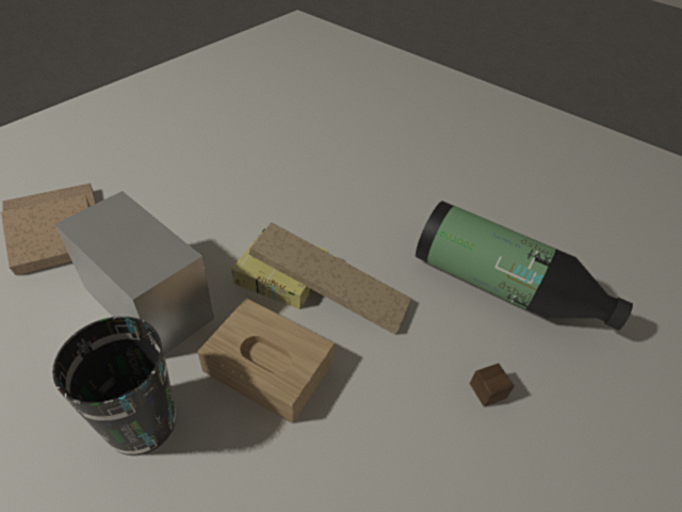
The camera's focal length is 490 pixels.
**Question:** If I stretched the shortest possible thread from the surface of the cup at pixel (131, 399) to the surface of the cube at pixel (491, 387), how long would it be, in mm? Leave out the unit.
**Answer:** 259

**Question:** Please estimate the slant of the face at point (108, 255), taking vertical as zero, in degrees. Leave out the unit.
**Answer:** 90

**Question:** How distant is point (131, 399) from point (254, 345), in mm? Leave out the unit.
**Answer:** 134

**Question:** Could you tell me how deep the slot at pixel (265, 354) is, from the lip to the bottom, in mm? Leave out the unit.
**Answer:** 10

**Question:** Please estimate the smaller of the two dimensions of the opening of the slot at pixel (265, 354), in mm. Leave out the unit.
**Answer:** 25

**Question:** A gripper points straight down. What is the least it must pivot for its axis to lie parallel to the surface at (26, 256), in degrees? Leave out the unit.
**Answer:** 75

